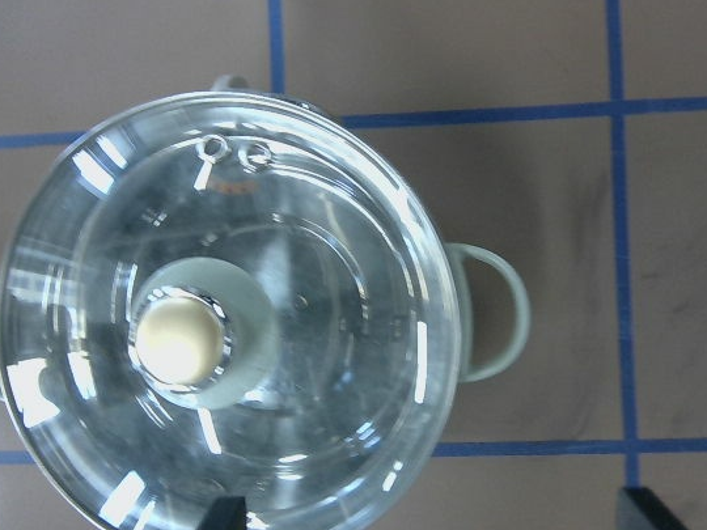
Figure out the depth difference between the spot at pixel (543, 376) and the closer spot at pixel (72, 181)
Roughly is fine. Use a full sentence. The offset in depth of the spot at pixel (543, 376) relative to the spot at pixel (72, 181) is 9 cm.
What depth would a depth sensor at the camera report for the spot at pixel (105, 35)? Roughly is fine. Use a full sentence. The distance between the lens and the spot at pixel (105, 35) is 47 cm.
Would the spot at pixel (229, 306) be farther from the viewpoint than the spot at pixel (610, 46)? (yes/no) no
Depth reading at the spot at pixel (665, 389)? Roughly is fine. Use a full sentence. Relative to the camera, the spot at pixel (665, 389) sits at a depth of 42 cm.
